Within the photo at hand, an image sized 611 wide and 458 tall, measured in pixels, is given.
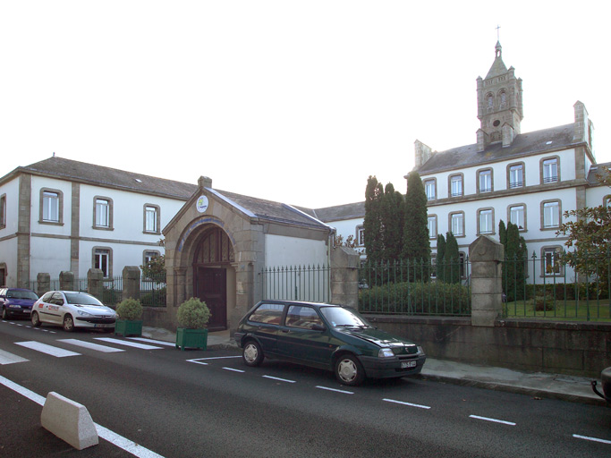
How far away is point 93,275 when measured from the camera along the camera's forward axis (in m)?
21.1

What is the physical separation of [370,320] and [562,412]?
5.13m

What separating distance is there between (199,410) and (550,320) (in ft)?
23.1

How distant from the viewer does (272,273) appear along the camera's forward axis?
1444 centimetres

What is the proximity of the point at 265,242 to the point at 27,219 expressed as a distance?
19004mm

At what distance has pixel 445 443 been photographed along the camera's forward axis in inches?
199

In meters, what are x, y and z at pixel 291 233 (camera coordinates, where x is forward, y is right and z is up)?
(15.82, -0.50, -0.14)

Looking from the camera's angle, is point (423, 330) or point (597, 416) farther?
point (423, 330)

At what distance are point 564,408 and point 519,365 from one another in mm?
2448

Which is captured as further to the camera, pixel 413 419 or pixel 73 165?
pixel 73 165

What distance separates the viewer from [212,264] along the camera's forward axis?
16.3 metres

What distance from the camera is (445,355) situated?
34.0 ft

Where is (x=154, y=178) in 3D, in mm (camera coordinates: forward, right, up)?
(36069, -12015, 4010)

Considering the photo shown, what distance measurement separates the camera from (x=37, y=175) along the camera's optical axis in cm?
2682

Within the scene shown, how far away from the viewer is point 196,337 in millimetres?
12448

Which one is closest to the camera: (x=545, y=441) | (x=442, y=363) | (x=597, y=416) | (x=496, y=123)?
(x=545, y=441)

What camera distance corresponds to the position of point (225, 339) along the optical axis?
14539mm

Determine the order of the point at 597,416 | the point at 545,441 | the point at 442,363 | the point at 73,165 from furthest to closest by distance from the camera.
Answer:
the point at 73,165 → the point at 442,363 → the point at 597,416 → the point at 545,441

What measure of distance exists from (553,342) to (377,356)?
12.1ft

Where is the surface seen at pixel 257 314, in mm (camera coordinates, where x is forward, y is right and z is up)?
(10178, -1079, -1905)

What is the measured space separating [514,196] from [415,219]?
17.1 m

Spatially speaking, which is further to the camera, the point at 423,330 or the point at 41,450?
the point at 423,330

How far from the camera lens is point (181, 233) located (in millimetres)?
16557
